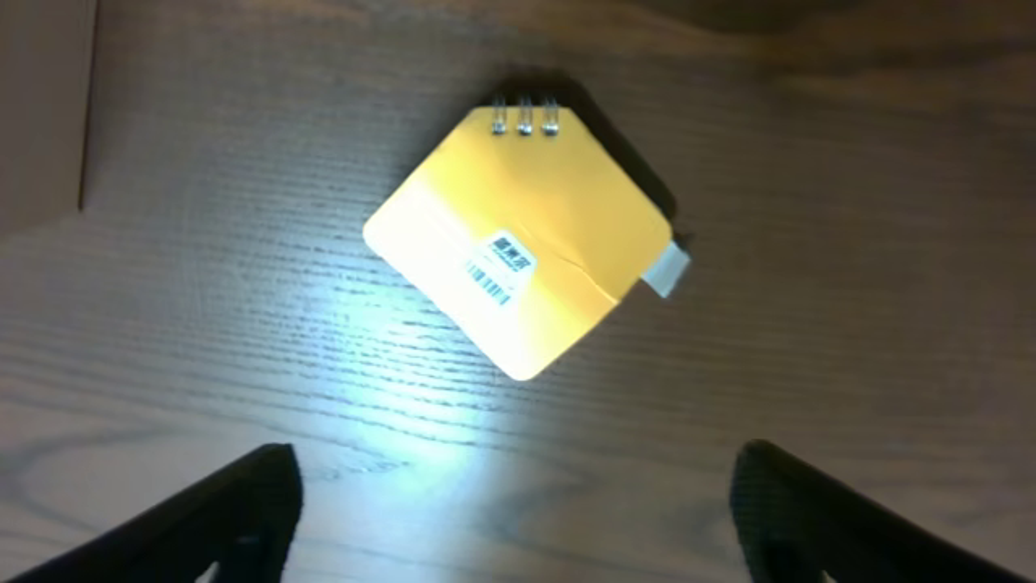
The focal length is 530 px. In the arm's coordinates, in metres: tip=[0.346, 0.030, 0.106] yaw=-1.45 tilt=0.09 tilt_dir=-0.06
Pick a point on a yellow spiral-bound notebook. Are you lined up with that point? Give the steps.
Yellow spiral-bound notebook: pixel (523, 232)
Spot straight below the gripper: (510, 302)
Error right in the image ~ 0.004 m
Error up in the image ~ 0.024 m
Image right, in the arm's axes = (cos(yaw), sin(yaw)) = (cos(-1.45), sin(-1.45)) = (0.121, -0.993)
Image up, in the arm's axes = (-sin(yaw), cos(yaw)) = (0.993, 0.121)
Move = error right * image right + error up * image up = 0.004 * (0.121, -0.993) + 0.024 * (0.993, 0.121) = (0.024, -0.001) m
Target = tip + move = (0.346, 0.030) + (0.024, -0.001) = (0.370, 0.029) m
Length of the move = sqrt(0.024**2 + (-0.001)**2) = 0.024 m
Lined up (within 0.02 m)? 0.024 >= 0.02, so no
